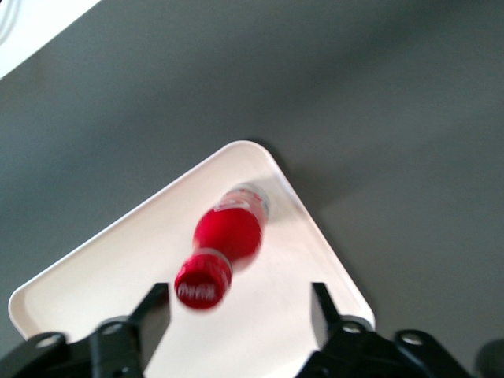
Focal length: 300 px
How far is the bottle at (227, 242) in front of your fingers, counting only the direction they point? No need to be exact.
4 cm more.
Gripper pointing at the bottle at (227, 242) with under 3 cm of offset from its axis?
Yep.
